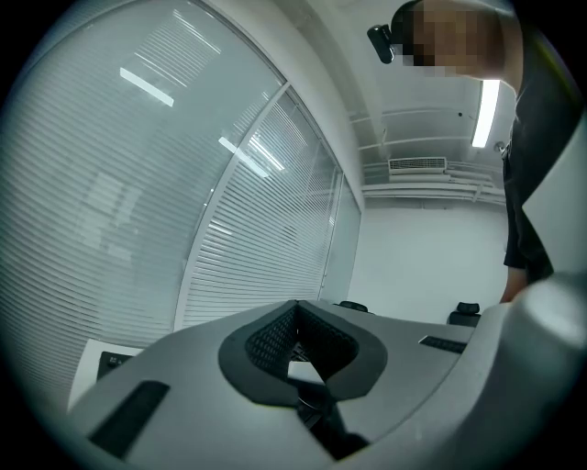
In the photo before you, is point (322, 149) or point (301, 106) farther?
point (322, 149)

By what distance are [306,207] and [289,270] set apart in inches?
17.34

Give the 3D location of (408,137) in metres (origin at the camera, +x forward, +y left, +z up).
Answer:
(1.501, -1.758, 1.496)

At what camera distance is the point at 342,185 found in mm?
1432

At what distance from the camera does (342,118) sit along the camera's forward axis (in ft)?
4.624

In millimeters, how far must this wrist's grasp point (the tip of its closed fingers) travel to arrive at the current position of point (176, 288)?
512

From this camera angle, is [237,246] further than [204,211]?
Yes

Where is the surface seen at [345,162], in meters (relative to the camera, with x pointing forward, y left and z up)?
(1.457, -0.596, 0.846)

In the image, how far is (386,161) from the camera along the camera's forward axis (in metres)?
1.925

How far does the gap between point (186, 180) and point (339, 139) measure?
60.62 inches

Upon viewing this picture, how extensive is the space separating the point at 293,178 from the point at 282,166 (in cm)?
10.2

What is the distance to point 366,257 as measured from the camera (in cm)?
194.5

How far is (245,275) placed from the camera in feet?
1.986

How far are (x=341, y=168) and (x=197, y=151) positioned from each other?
1359 millimetres

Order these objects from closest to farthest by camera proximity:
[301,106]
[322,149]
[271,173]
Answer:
[271,173] < [301,106] < [322,149]

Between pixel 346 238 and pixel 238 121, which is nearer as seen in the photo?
pixel 238 121

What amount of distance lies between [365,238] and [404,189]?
99.8 cm

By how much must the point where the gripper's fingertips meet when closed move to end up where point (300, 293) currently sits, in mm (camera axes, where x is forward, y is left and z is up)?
(833, -36, -369)

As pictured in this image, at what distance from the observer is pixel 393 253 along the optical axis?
1799mm

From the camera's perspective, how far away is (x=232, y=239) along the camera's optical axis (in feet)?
1.797

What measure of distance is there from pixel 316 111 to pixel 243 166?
941 mm

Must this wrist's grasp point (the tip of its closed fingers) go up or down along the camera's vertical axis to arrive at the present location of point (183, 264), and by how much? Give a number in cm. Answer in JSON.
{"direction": "down", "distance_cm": 5.2}

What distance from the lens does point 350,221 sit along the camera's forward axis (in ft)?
5.617

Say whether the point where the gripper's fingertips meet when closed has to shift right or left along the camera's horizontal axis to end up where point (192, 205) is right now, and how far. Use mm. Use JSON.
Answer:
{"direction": "left", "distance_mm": 361}

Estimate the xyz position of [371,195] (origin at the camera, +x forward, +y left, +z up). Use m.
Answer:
(2.101, -1.300, 0.644)

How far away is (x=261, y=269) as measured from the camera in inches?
26.69

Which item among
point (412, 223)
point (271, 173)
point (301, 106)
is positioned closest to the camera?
point (271, 173)
